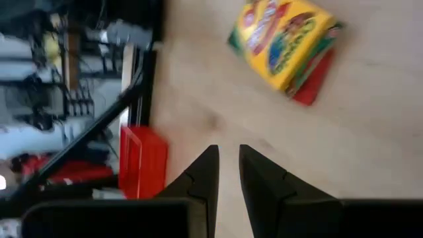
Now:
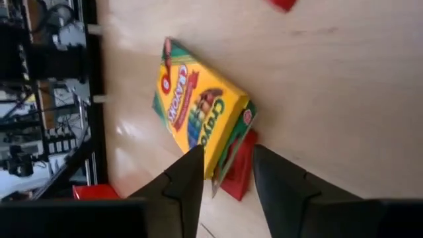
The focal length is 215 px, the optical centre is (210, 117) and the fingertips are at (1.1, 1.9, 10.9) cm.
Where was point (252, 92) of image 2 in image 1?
[338, 16]
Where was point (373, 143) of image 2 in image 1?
out of view
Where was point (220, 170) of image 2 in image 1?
[297, 80]
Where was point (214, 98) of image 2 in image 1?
[305, 20]
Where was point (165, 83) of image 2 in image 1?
[250, 16]
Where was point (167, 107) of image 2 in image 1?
[248, 37]
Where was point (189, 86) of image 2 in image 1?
[277, 15]
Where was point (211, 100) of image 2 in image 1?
[301, 22]
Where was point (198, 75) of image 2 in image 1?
[291, 4]
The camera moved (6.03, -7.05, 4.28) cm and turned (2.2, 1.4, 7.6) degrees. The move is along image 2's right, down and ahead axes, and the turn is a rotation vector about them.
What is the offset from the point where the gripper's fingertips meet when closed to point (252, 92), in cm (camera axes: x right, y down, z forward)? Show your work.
Match in image 1: (338, 16)
Lens distortion: small
Corrected for the turn = (338, 16) rotated by (-2.2, -1.4, -7.6) degrees = (315, 12)
Disparity in y = 12 - 92 = -80 px
Pixels from centre = 12 - 117 = -105 px
Depth = (focal length · move down - pixels from centre · move ahead) / disparity = (215 · (-7.05) - (-105) · 4.28) / (-80) = (-1515.75 - (-449.4)) / (-80) = -1066.35 / (-80) = 13.3 cm
Right of the camera = (x - centre x) · depth / focal length = (252 - 210) · 13.3 / 215 = 2.6 cm
Down from the camera = (y - centre y) · depth / focal length = (92 - 117) · 13.3 / 215 = -1.5 cm
From the fingertips = (right, down, depth) - fingertips = (2.6, -1.5, 13.3) - (1.1, 1.9, 10.9) = (1.5, -3.4, 2.4) cm
Between the fingers? no
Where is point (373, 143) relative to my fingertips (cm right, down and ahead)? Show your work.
Match in image 1: out of view, so can't triangulate
Depth by eye ≈ 8.9 cm
Right of the camera = (x - centre x) · depth / focal length = (373 - 210) · 8.9 / 215 = 6.7 cm
Down from the camera = (y - centre y) · depth / focal length = (143 - 117) · 8.9 / 215 = 1.1 cm
From the fingertips = (right, down, depth) - fingertips = (6.7, 1.1, 8.9) - (1.1, 1.9, 10.9) = (5.6, -0.8, -2.0) cm
Between the fingers? no
